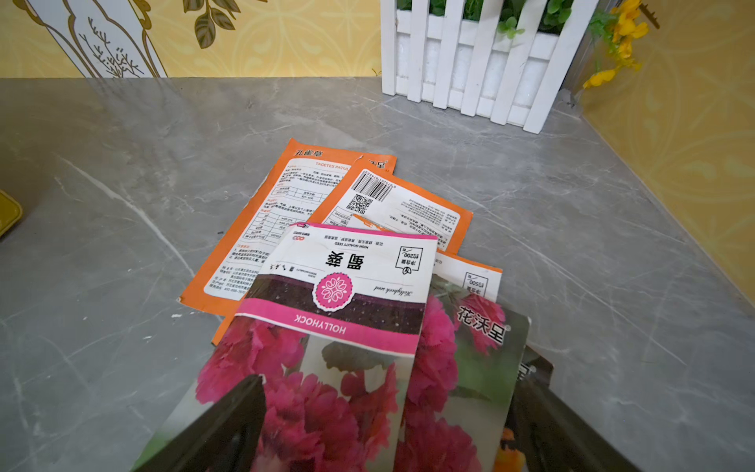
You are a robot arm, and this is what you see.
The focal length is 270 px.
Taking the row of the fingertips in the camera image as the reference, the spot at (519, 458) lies below it.
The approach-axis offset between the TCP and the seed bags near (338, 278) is 7.5 cm.
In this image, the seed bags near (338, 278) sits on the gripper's left.
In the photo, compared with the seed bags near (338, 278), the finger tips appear lower.
